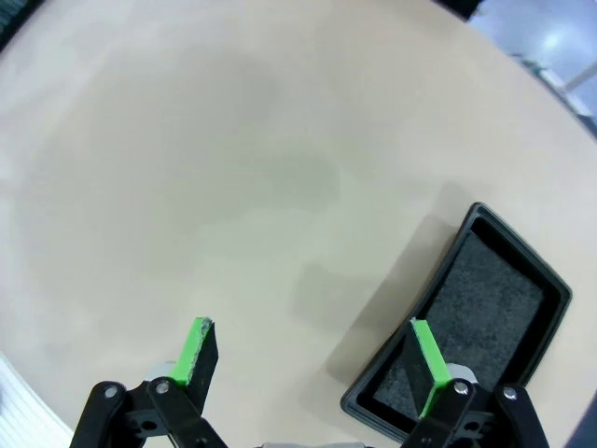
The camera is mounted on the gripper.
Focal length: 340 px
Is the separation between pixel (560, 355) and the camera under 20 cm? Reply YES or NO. NO.
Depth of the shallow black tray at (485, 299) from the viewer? 25.2 cm.
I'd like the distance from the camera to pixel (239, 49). 28.6 cm.
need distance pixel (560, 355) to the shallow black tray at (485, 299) 12.5 cm.
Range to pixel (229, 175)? 27.1 cm.
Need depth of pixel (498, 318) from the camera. 24.9 cm.
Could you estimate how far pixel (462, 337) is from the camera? 24.7 cm.
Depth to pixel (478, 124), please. 28.1 cm.
